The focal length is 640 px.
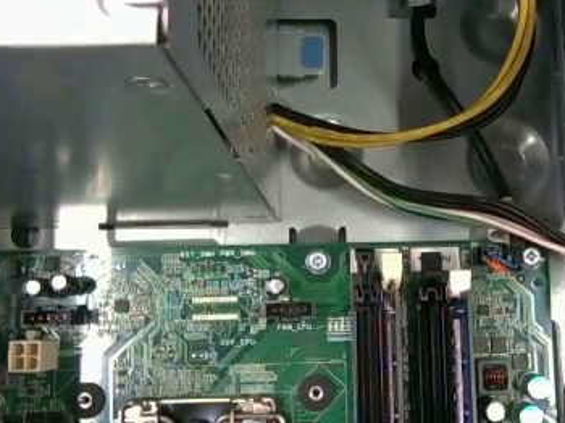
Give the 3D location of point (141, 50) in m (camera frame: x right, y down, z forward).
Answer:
(-0.017, -0.019, 0.082)

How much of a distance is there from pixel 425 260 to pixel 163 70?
5.44 inches

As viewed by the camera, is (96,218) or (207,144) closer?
(207,144)

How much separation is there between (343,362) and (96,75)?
0.475 feet

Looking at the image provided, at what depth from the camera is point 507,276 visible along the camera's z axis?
209mm

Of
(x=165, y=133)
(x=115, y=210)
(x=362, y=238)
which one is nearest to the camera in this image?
(x=165, y=133)

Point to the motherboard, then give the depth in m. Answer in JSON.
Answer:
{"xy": [200, 322], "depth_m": 0.216}

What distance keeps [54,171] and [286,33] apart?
0.391ft

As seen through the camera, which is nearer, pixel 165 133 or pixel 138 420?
pixel 165 133

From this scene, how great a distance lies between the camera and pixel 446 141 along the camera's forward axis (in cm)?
22.9

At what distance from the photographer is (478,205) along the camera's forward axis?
210 mm

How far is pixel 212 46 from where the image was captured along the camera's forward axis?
11.2 centimetres

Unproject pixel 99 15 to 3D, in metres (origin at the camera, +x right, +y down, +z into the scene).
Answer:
(-0.021, -0.023, 0.081)

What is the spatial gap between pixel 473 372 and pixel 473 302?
0.026 metres

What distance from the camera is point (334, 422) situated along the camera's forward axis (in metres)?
0.207

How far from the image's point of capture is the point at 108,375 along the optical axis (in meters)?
0.216

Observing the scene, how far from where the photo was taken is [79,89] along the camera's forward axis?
9.6 cm

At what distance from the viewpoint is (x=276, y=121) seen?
0.211 m
